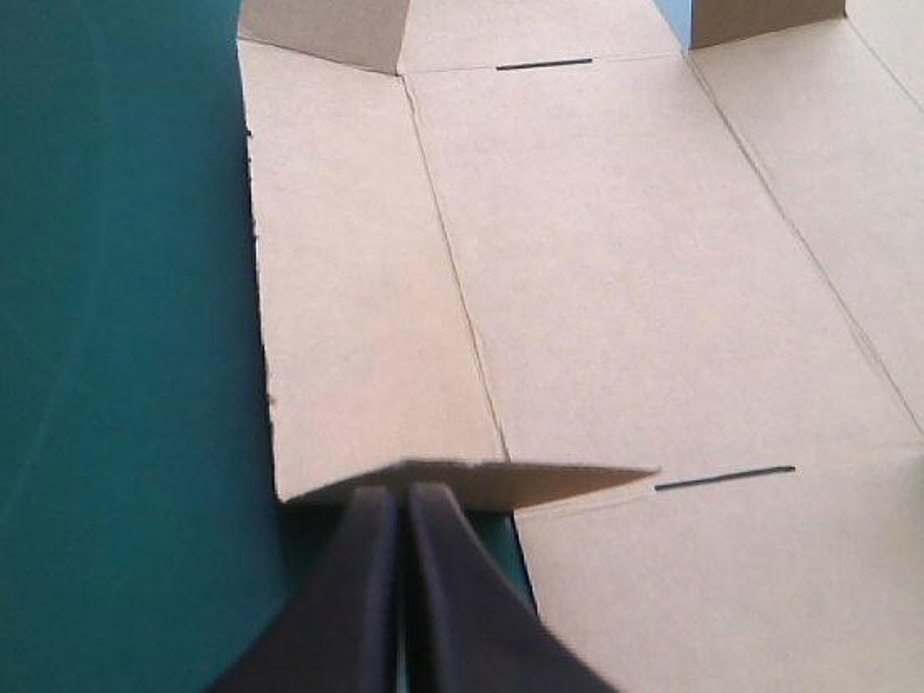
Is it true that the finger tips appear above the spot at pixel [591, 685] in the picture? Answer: Yes.
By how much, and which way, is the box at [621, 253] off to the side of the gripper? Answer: 113 millimeters to the right or so.
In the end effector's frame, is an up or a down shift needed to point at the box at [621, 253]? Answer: Shift down.
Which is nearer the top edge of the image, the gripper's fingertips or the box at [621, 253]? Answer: The box at [621, 253] is nearer the top of the image than the gripper's fingertips.
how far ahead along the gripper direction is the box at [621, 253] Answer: 295 millimeters more.
